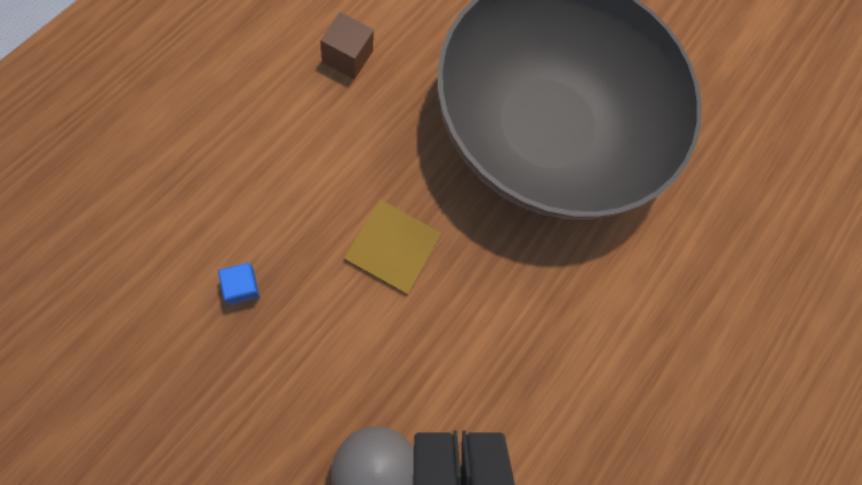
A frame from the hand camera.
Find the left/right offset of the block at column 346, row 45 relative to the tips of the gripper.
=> Seen from the wrist camera, the block at column 346, row 45 is offset from the fingertips by 6 centimeters left.
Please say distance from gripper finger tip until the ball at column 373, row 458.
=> The separation between the fingertips and the ball at column 373, row 458 measures 18 centimeters.
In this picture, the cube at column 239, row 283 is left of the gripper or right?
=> To center on the cube at column 239, row 283, the arm must translate left.
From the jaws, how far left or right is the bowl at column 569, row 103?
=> The side-to-side move that centers the gripper on the bowl at column 569, row 103 is 9 centimeters right.
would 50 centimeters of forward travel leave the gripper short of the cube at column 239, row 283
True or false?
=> false
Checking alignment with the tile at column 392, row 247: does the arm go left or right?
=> The lateral correction needed for the tile at column 392, row 247 is to the left.
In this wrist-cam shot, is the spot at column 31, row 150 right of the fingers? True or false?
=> false
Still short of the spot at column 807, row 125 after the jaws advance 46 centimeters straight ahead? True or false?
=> false
